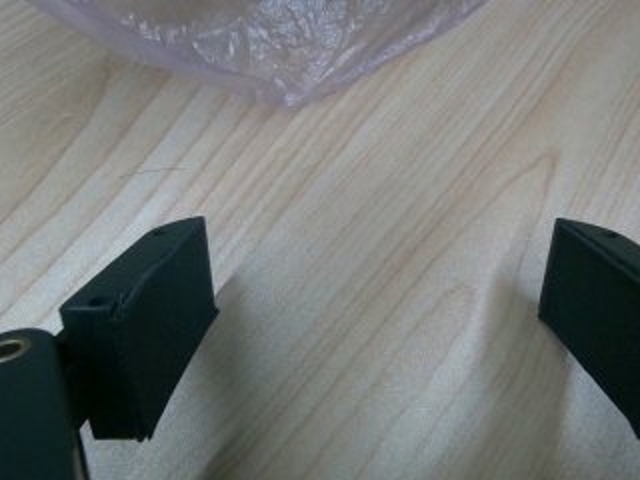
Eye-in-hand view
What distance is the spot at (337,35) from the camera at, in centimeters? 14.1 cm
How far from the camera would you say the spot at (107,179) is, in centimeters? 12.1 cm
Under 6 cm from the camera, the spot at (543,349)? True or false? False
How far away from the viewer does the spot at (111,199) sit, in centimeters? 11.9 cm
